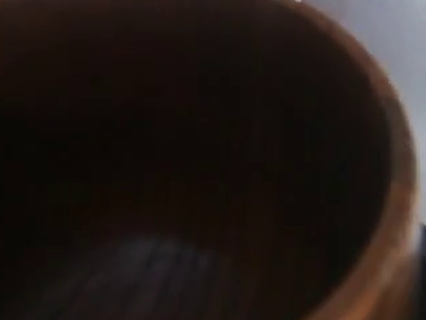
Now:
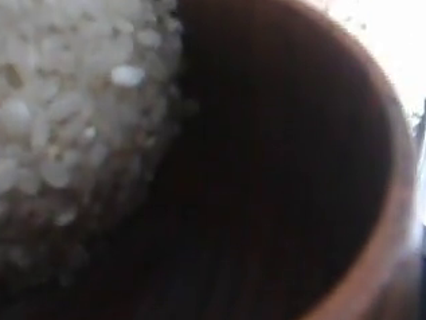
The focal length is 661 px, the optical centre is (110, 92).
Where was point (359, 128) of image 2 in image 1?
on the gripper
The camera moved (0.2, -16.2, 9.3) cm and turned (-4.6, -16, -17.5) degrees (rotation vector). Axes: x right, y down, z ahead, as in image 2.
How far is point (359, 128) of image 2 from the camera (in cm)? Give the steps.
Same point in image 1: it moves with the camera, so can't triangulate
Estimated depth ≈ 9.4 cm
